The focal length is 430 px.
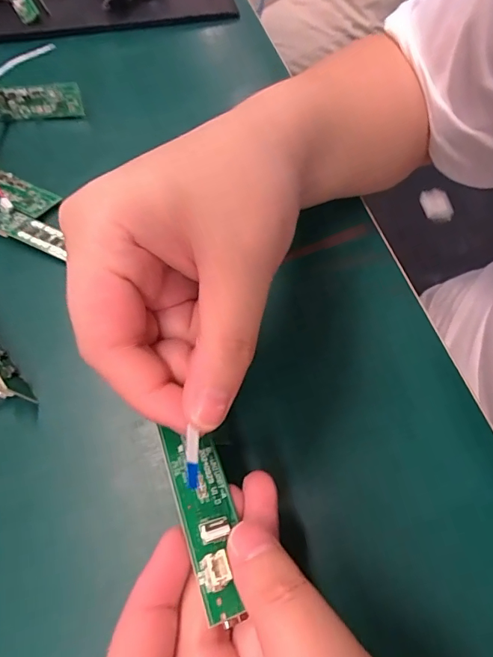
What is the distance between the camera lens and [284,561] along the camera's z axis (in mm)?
119

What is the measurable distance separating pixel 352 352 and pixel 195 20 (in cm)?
38.5

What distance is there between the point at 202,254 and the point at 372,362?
0.417 ft

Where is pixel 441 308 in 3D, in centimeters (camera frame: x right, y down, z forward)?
(17.6, -1.8, 36.8)

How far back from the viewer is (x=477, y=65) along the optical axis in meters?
0.22

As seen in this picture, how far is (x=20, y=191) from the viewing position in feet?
0.98

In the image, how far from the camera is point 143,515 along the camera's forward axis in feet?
0.61

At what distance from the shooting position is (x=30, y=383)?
8.97 inches

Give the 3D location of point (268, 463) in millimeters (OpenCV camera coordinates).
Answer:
(11, 61, 196)

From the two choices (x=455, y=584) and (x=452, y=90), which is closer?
(x=455, y=584)

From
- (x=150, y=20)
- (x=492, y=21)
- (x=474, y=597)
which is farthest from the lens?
(x=150, y=20)

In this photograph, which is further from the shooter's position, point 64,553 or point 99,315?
point 64,553

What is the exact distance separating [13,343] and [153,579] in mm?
164

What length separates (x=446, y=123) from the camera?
0.832 ft

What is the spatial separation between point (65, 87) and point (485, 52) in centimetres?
28.9

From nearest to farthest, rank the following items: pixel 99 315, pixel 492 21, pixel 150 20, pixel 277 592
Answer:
pixel 277 592, pixel 99 315, pixel 492 21, pixel 150 20

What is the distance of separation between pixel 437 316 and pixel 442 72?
7.66 inches

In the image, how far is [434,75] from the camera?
0.25m

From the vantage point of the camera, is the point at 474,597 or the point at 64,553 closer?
the point at 474,597

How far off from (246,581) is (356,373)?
0.412 ft

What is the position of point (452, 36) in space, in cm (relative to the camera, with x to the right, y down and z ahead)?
(11.5, -16.3, 22.7)

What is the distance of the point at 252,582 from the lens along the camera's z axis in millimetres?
116

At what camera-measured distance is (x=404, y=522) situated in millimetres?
182
